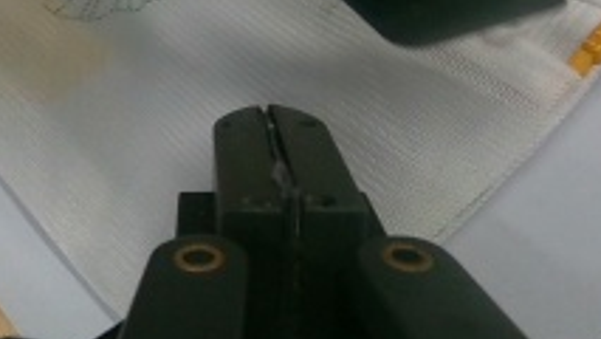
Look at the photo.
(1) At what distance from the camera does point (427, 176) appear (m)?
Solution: Roughly 0.109 m
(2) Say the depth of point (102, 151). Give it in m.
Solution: Roughly 0.117 m
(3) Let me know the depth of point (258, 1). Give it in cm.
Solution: Roughly 12.4 cm
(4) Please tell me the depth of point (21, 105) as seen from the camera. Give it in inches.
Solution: Roughly 4.9 in
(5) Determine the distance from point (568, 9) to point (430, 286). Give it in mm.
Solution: Roughly 74 mm
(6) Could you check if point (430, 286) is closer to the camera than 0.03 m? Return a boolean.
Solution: False
